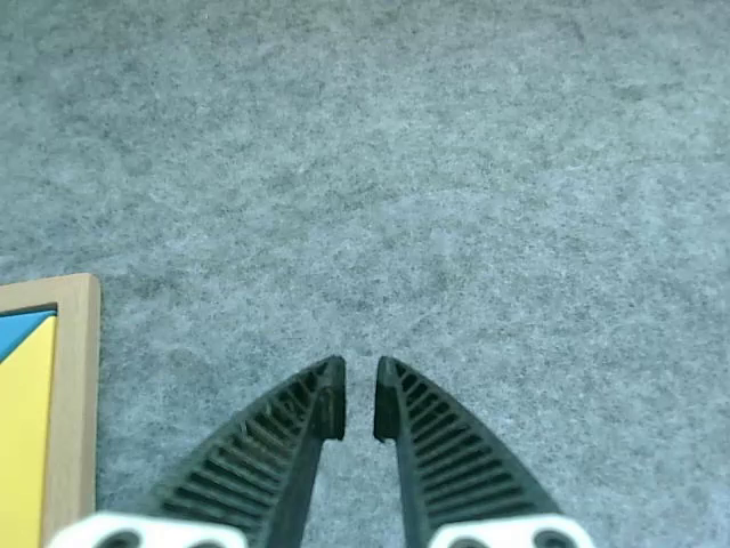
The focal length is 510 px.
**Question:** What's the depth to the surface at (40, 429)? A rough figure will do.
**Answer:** Roughly 15 cm.

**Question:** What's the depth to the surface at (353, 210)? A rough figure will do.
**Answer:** Roughly 20 cm.

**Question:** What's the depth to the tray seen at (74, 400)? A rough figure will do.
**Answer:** Roughly 15 cm.

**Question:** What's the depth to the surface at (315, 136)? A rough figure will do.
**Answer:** Roughly 21 cm.

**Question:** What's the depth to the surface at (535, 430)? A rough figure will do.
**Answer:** Roughly 16 cm.

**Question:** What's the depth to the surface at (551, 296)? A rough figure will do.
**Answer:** Roughly 18 cm.

